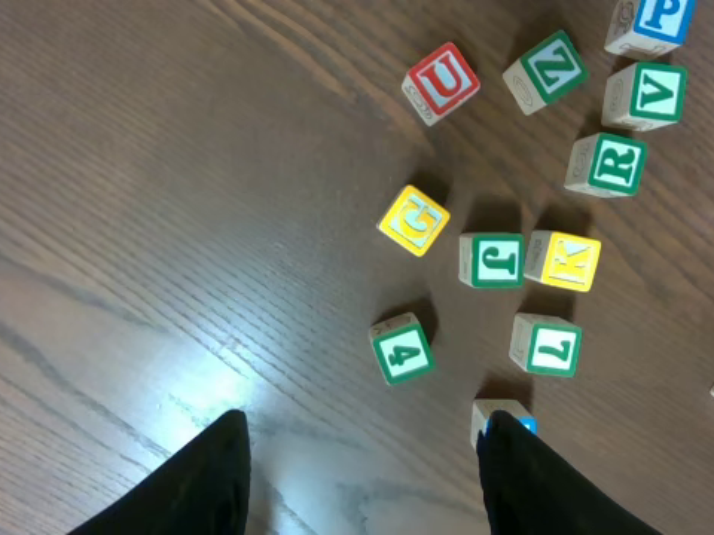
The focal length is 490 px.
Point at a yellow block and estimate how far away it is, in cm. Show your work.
Position in the image: (415, 217)
Endpoints: (392, 205), (436, 236)
Apparent size = √((436 - 392)² + (236 - 205)²) = 54 px
Real size ≈ 3.0 cm
Distance from the camera = focal length · real size / apparent size = 490 · 3.0 / 54 = 27.2 cm
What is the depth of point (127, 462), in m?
0.309
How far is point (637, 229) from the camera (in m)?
0.303
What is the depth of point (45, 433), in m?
0.305
